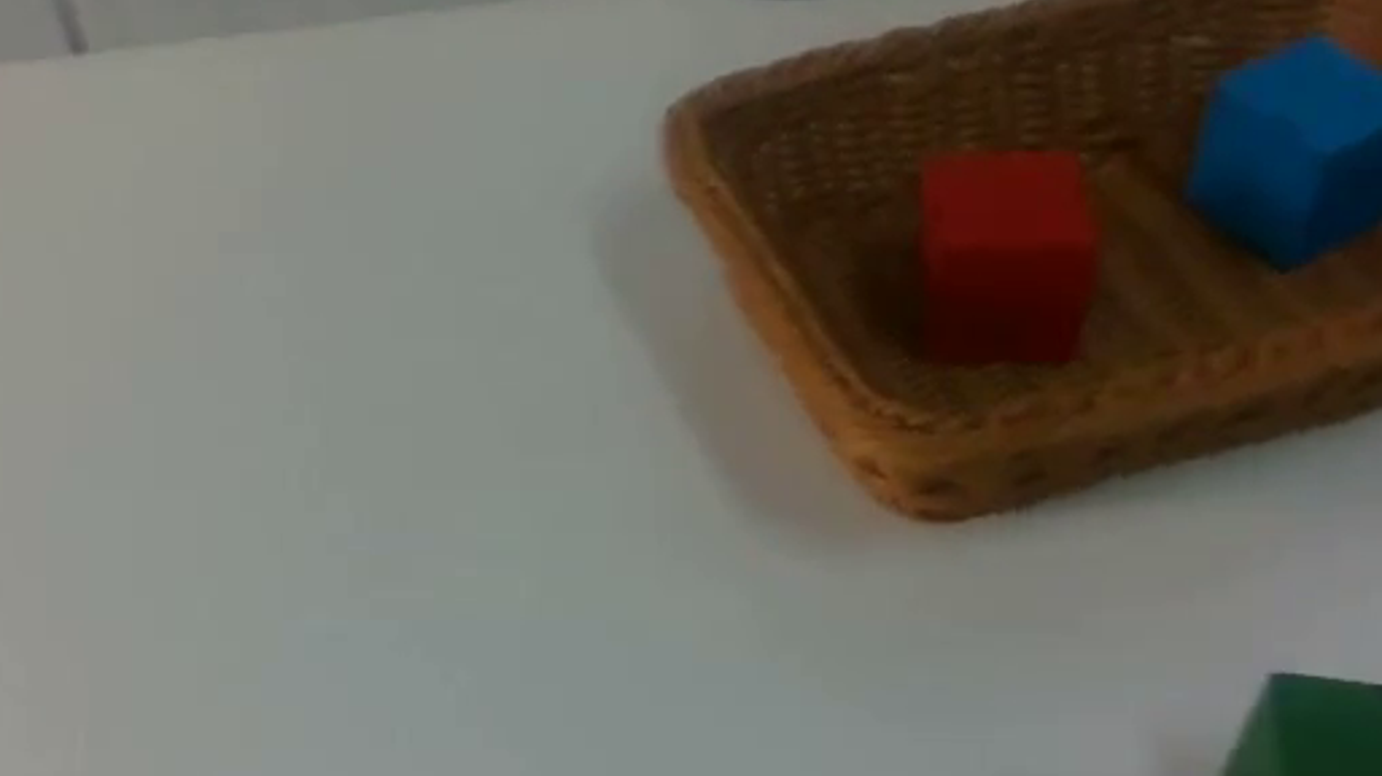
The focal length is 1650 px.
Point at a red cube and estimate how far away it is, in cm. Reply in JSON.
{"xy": [1008, 219], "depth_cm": 52.9}
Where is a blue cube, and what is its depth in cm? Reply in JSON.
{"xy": [1289, 146], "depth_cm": 55.6}
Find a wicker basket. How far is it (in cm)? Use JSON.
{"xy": [1194, 308], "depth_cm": 57.3}
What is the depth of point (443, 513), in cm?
54.3
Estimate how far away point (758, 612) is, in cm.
51.0
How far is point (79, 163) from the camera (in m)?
0.676
